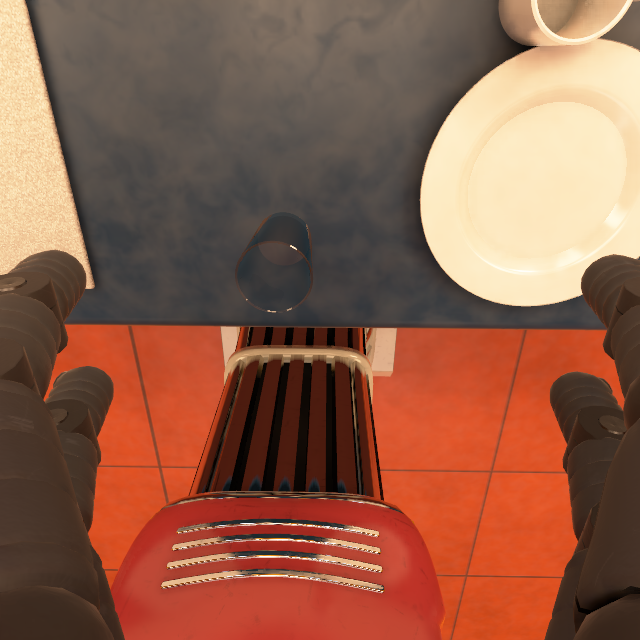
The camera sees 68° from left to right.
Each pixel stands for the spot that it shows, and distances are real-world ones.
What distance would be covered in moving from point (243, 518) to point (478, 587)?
6.424 feet

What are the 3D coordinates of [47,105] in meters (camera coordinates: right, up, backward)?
(-0.260, 0.205, -0.452)

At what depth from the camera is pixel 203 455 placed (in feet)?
2.045

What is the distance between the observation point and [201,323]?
575 mm

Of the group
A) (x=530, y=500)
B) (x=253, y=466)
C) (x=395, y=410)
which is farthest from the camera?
(x=530, y=500)

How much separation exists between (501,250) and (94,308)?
0.475m

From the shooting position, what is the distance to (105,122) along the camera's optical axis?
466mm

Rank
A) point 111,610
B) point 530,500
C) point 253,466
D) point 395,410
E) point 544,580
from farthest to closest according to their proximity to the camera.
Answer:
point 544,580 > point 530,500 > point 395,410 > point 253,466 > point 111,610

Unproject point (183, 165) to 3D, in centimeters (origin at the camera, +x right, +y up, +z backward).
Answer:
(-14.0, 15.8, -48.5)

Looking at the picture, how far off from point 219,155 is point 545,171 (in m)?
0.330

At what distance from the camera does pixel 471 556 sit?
1.929 meters

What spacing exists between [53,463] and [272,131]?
456mm

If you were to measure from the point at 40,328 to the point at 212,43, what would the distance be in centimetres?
42.7

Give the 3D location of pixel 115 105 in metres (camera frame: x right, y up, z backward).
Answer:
(-0.199, 0.208, -0.459)

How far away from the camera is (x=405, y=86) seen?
0.447 metres

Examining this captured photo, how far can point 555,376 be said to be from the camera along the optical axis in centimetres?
150.3

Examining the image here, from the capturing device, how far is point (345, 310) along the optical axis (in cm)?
56.1

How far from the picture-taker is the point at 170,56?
0.438 m

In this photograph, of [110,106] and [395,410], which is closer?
[110,106]

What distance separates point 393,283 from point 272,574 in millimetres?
322

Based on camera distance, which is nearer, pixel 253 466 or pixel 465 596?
pixel 253 466

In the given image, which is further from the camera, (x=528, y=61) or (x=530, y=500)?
(x=530, y=500)

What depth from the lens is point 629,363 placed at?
3.40 inches
